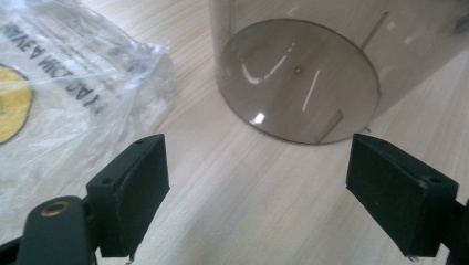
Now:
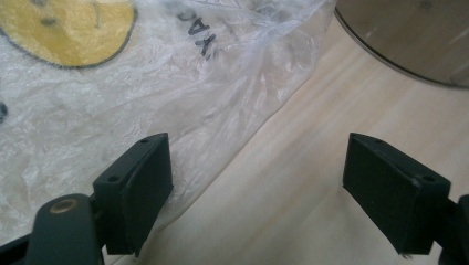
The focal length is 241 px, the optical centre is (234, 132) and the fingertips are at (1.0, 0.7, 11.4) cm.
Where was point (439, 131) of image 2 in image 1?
[305, 189]
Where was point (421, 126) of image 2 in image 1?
[291, 187]
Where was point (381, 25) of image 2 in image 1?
[259, 98]
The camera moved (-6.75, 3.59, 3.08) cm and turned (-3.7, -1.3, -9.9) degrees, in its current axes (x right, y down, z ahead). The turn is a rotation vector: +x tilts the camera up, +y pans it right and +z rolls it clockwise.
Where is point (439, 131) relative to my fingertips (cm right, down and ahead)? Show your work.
In image 1: (305, 189)
Lens distortion: small
Corrected for the turn = (305, 189) rotated by (3.7, 1.3, 9.9) degrees = (300, 185)
Shift in x = 300 - 439 = -139 px
Pixels from centre = 300 - 234 = 66 px
Depth = (focal length * move right - pixels from centre * move ahead) / shift = (241 * (-6.75) - 66 * 3.08) / (-139) = (-1626.75 - 203.28) / (-139) = -1830.03 / (-139) = 13.2 cm
Right of the camera ≈ 11.4 cm
Down from the camera ≈ 0.0 cm
From the fingertips = (right, down, depth) - fingertips = (11.4, 0.0, 13.2) - (1.0, 0.7, 11.4) = (10.4, -0.7, 1.8) cm
Would closing now pinch that exact spot? no
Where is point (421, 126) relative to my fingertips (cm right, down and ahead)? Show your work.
In image 1: (291, 187)
Lens distortion: small
Corrected for the turn = (291, 187) rotated by (3.7, 1.3, 9.9) degrees = (287, 180)
Shift in x = 287 - 421 = -134 px
Pixels from centre = 287 - 234 = 53 px
Depth = (focal length * move right - pixels from centre * move ahead) / shift = (241 * (-6.75) - 53 * 3.08) / (-134) = (-1626.75 - 163.24) / (-134) = -1789.99 / (-134) = 13.4 cm
Right of the camera = (x - centre x) * depth / focal length = (421 - 234) * 13.4 / 241 = 10.4 cm
Down from the camera = (y - centre y) * depth / focal length = (126 - 132) * 13.4 / 241 = -0.3 cm
From the fingertips = (right, down, depth) - fingertips = (10.4, -0.3, 13.4) - (1.0, 0.7, 11.4) = (9.4, -1.0, 2.0) cm
Would closing now pinch that exact spot? no
